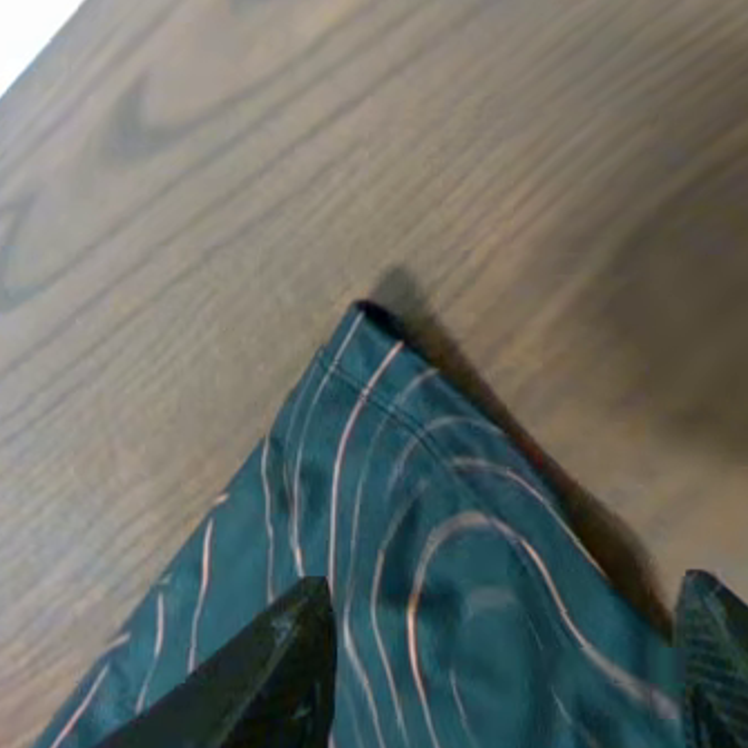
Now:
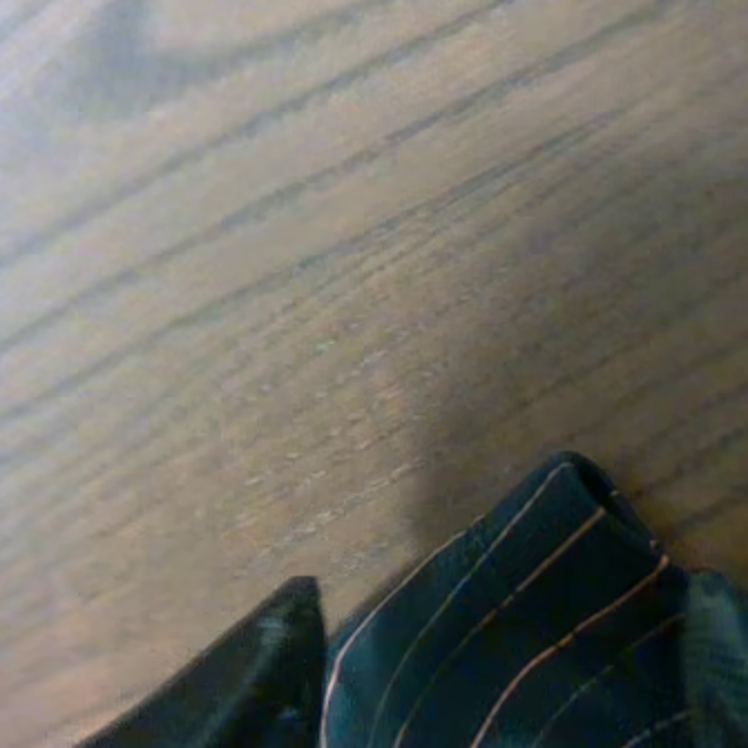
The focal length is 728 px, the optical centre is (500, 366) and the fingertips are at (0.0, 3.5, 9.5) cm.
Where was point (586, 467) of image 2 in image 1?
[379, 315]
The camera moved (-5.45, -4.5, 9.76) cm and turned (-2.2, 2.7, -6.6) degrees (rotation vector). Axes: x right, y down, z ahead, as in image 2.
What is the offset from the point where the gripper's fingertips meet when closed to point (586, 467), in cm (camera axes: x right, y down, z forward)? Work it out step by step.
Same point in image 1: (379, 315)
Lens distortion: small
Corrected for the turn = (379, 315) rotated by (2.2, -2.7, 6.6) degrees = (351, 271)
Disparity in x = 351 − 586 = -235 px
Pixels from centre = 351 − 500 = -149 px
Depth = (focal length × move right − pixels from centre × move ahead) ÷ disparity = (728 × (-5.45) − (-149) × 9.76) ÷ (-235) = (-3967.6 − (-1454.24)) ÷ (-235) = -2513.36 ÷ (-235) = 10.7 cm
Right of the camera = (x − centre x) × depth ÷ focal length = (586 − 500) × 10.7 ÷ 728 = 1.3 cm
Down from the camera = (y − centre y) × depth ÷ focal length = (467 − 366) × 10.7 ÷ 728 = 1.5 cm
From the fingertips = (right, down, depth) − fingertips = (1.3, 1.5, 10.7) − (0.0, 3.5, 9.5) = (1.3, -2.0, 1.2) cm
Between the fingers? no
